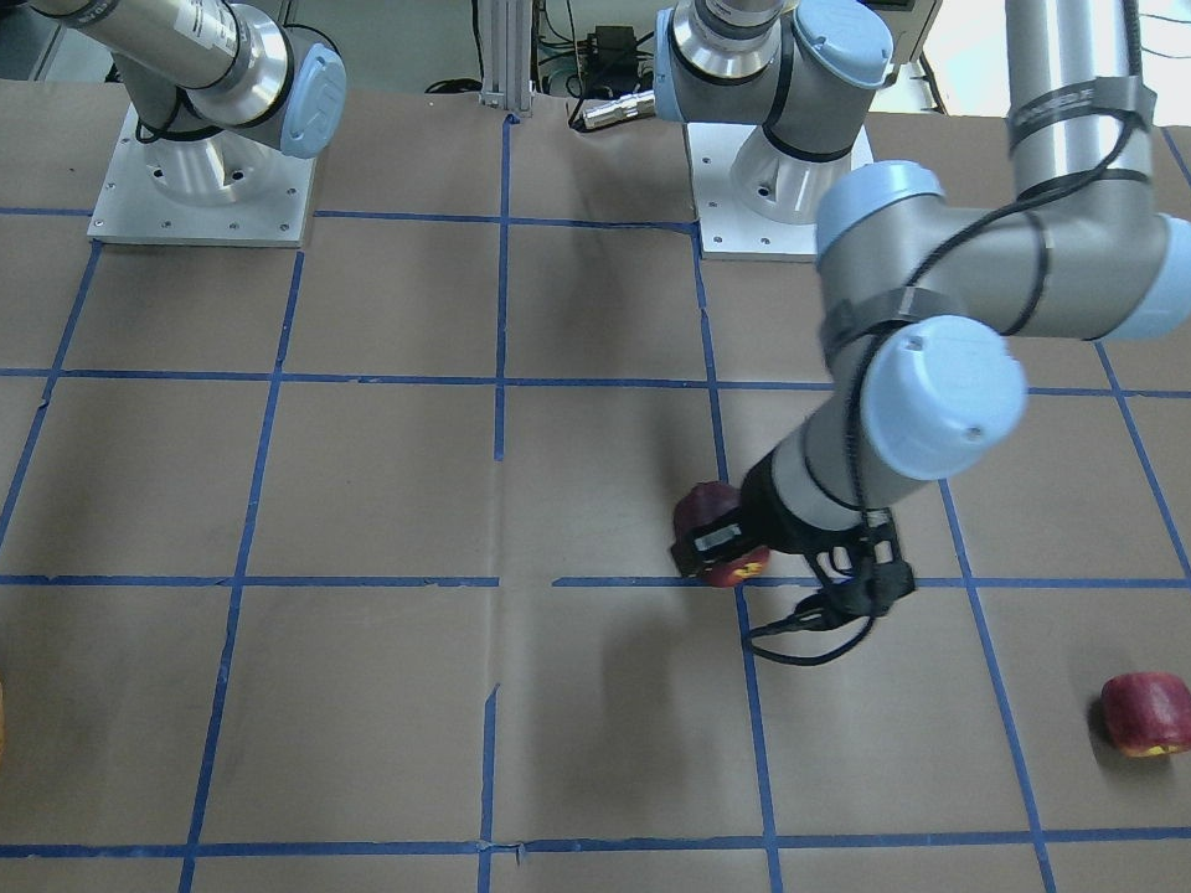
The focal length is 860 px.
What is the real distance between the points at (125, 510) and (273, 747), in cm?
29.3
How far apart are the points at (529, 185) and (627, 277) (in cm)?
19.7
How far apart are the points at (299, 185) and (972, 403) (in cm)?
90.8
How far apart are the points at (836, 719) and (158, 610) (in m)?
0.65
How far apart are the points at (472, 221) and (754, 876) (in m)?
0.79
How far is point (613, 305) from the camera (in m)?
1.04
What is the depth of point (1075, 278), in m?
0.49
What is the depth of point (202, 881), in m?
0.71
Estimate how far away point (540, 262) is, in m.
1.06
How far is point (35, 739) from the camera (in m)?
0.76
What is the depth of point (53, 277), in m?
1.02
